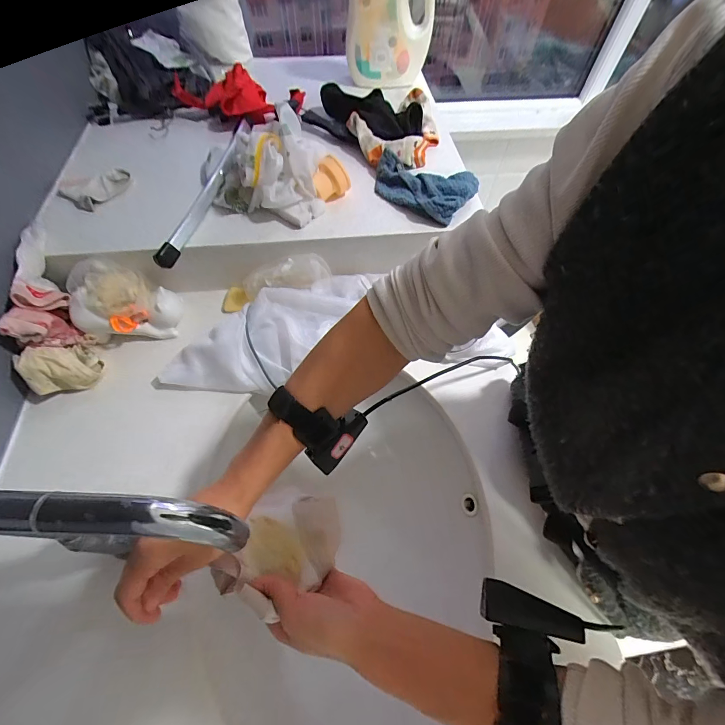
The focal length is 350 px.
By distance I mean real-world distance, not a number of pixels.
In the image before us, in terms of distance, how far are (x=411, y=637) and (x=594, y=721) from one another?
118mm

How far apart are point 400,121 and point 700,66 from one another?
0.614m

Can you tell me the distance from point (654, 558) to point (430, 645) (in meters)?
0.170

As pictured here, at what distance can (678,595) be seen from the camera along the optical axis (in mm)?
223

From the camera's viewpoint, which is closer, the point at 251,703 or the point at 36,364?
the point at 251,703

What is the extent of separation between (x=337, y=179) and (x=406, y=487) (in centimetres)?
48.3

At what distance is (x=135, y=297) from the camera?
505 millimetres

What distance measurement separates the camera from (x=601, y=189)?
0.180 m

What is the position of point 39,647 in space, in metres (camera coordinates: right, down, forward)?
(-0.324, 0.286, 0.354)

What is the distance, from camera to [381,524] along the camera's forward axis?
18.38 inches

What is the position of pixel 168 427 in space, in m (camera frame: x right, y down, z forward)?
(-0.271, 0.091, 0.491)

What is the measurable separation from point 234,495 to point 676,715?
0.326 meters

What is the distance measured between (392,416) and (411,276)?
26.7 cm

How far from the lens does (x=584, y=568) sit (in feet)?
1.232

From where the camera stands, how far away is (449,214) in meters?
0.543

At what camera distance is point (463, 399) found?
51.8 cm

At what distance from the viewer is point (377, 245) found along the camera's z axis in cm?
55.5

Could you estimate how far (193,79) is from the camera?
751 mm

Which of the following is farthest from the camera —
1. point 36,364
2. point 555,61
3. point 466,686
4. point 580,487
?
point 555,61

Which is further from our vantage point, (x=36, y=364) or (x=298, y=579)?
(x=36, y=364)

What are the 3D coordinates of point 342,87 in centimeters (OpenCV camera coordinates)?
(-4.1, -55.6, 70.9)

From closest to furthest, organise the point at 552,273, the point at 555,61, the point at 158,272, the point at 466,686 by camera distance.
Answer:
the point at 552,273 → the point at 466,686 → the point at 158,272 → the point at 555,61

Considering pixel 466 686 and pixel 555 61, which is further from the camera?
pixel 555 61
